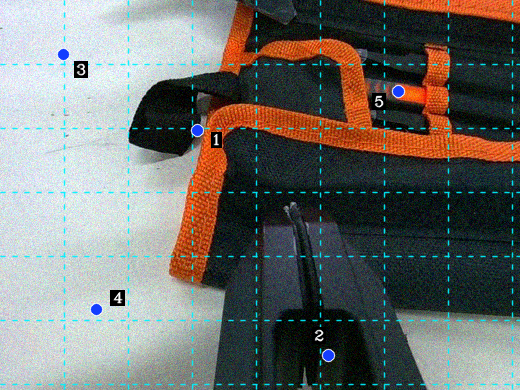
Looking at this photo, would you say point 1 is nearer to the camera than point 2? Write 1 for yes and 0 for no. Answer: 0
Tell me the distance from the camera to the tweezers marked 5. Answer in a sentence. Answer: The distance between the lens and the tweezers marked 5 is 14.0 cm.
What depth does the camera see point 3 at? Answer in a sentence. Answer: The depth of point 3 is 14.8 cm.
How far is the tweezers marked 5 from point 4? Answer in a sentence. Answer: The segment joining the tweezers marked 5 and point 4 has a length of 14.4 cm.
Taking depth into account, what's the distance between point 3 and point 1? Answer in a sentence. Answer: Point 3 and point 1 sit about 8.5 cm from each other.
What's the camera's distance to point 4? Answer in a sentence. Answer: The image puts point 4 at a depth of 9.4 cm.
